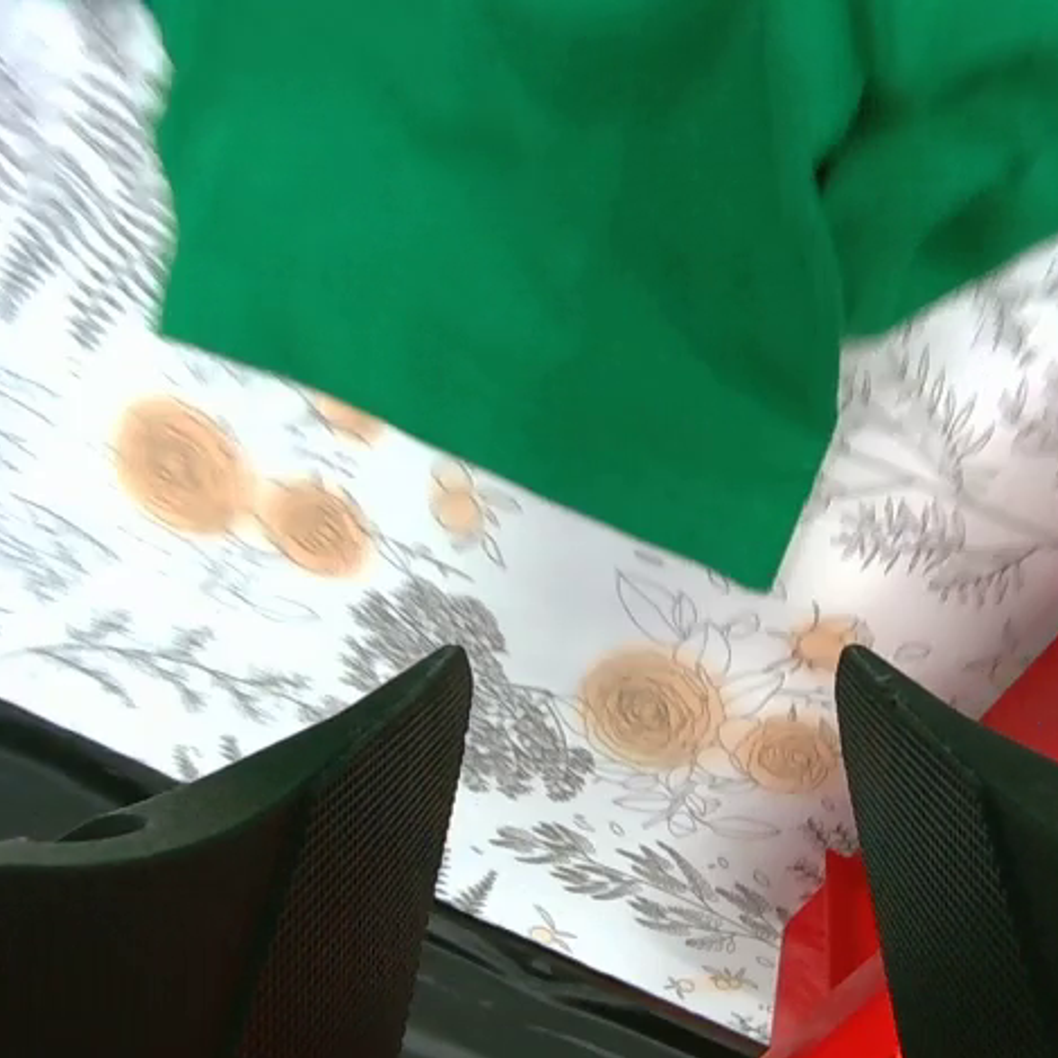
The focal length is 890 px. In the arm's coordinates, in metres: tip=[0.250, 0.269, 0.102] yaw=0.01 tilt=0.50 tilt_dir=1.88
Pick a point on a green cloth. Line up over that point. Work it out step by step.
Green cloth: pixel (580, 237)
Spot straight below the gripper: (705, 505)
Offset right in the image ≈ -0.029 m
Offset up in the image ≈ 0.063 m
Image right, in the arm's axes = (cos(yaw), sin(yaw)) = (cos(0.01), sin(0.01)) = (1.000, 0.010)
Image up, in the arm's axes = (-sin(yaw), cos(yaw)) = (-0.010, 1.000)
Move = offset right × image right + offset up × image up = -0.029 × (1.000, 0.010) + 0.063 × (-0.010, 1.000) = (-0.030, 0.063) m
New position = tip + move = (0.250, 0.269) + (-0.030, 0.063) = (0.220, 0.332) m
Length of the move = √((-0.030)² + 0.063²) = 0.070 m
Lined up before moving (within 0.02 m)? 0.070 ≥ 0.02, so no
